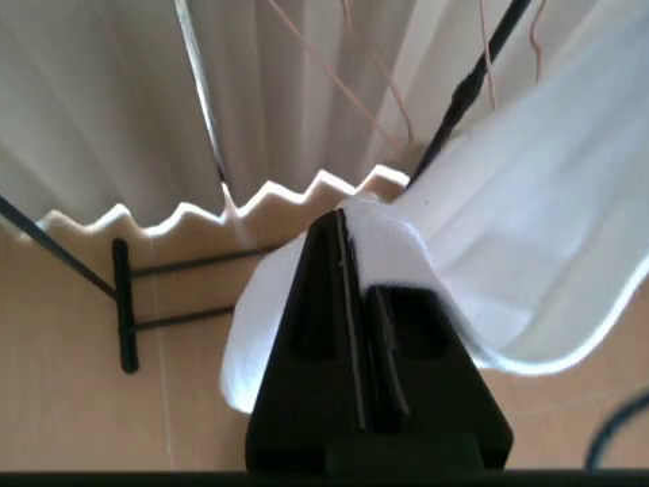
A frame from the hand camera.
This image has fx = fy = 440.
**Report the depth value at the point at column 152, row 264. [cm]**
About 136.1 centimeters.

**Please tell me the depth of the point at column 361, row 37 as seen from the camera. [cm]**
Roughly 92.8 centimeters from the viewpoint.

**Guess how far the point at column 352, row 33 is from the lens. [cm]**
About 91.9 centimeters from the camera.

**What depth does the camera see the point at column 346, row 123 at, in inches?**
48.0 inches from the camera.

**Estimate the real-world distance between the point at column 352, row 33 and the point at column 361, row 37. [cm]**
roughly 2.3 centimeters

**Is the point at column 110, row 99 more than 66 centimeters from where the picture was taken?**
Yes.

